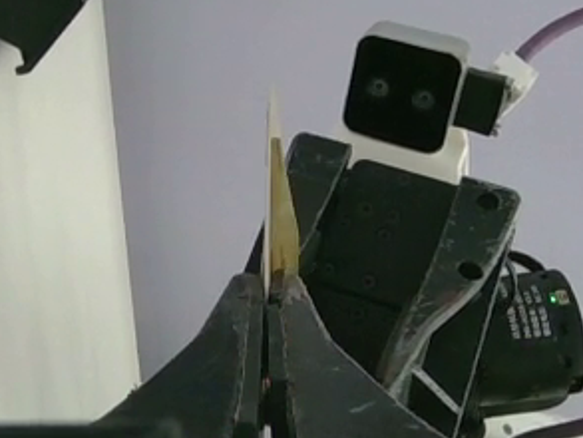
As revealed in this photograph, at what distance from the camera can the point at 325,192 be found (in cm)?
26.7

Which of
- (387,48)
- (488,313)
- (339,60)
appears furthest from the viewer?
(339,60)

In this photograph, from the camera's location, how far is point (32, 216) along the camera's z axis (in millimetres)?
550

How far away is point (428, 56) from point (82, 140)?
18.21 inches

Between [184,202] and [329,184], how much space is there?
60.3 cm

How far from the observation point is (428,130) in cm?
29.7

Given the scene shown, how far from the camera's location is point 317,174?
0.272 meters

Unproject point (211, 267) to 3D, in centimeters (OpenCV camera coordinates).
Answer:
(-8.8, 5.3, 85.7)

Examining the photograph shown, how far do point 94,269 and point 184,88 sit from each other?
0.266 meters

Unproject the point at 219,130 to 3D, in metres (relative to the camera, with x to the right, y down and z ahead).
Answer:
(-0.080, -0.098, 0.856)

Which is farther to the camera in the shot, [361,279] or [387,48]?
[387,48]

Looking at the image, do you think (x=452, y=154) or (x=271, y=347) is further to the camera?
(x=452, y=154)

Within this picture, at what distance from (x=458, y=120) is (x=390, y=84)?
0.096 ft

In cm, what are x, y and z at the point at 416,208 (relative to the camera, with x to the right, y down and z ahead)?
(4.4, -0.4, 27.5)

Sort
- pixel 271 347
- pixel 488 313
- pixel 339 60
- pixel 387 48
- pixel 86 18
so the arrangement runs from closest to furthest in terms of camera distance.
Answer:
pixel 271 347 < pixel 488 313 < pixel 387 48 < pixel 86 18 < pixel 339 60

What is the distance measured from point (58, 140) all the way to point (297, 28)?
336 millimetres

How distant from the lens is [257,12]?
85.7 centimetres

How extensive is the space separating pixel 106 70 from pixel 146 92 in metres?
0.073

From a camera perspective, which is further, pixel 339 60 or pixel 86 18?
pixel 339 60

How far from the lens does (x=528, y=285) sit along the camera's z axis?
1.133 ft

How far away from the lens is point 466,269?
0.828 feet

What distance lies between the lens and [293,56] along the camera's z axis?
0.854m

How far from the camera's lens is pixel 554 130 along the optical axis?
83.5cm
